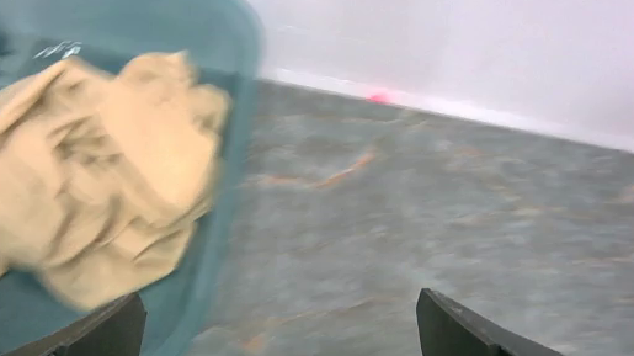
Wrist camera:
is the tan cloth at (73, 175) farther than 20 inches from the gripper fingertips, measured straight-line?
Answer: Nope.
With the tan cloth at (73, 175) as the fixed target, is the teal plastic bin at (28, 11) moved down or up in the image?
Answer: Down.
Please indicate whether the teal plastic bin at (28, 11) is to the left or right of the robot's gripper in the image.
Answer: Left.
